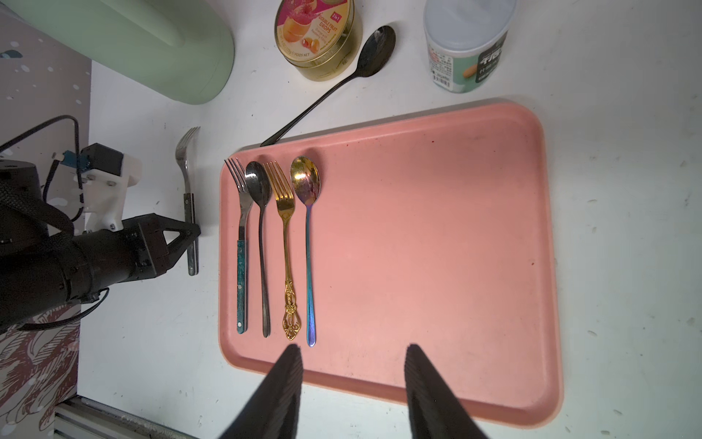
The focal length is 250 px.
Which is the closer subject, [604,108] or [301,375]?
[301,375]

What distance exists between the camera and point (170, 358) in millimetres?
381

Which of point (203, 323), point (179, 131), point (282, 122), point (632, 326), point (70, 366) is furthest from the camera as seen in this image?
point (70, 366)

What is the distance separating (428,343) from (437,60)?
25.1 cm

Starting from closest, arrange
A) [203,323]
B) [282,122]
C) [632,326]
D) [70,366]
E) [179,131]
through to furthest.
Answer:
1. [632,326]
2. [282,122]
3. [203,323]
4. [179,131]
5. [70,366]

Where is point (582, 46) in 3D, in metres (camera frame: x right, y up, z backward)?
(0.206, 0.143, -0.220)

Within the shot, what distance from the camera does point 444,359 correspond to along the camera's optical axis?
24.5cm

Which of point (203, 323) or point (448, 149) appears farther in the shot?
point (203, 323)

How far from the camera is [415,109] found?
269mm

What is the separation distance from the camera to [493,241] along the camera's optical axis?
0.772 ft

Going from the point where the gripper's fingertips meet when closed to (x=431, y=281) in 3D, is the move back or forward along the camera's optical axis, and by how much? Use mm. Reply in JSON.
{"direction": "forward", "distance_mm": 157}

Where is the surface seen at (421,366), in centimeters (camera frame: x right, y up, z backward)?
(2.3, -4.5, -8.1)

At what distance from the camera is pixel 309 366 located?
29.6 centimetres

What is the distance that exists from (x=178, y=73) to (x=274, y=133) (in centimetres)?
13.8

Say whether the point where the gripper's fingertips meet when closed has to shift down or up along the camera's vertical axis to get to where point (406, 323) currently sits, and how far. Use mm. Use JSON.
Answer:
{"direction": "down", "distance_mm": 54}

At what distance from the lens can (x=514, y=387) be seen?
0.223 m

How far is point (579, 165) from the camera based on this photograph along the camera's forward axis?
216mm

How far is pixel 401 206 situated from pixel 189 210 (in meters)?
0.313

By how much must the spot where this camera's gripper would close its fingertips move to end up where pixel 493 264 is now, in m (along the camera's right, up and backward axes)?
(0.134, 0.009, -0.139)

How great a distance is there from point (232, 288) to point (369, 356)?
0.207m

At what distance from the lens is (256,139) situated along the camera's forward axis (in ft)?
1.133

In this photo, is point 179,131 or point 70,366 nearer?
point 179,131

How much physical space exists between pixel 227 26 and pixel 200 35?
9.4cm

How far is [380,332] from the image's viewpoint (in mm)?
268

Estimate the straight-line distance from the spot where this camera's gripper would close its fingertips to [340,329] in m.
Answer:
0.202

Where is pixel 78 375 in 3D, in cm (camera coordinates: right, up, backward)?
(-51.5, -27.8, -46.3)

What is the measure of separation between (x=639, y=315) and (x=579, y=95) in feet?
0.588
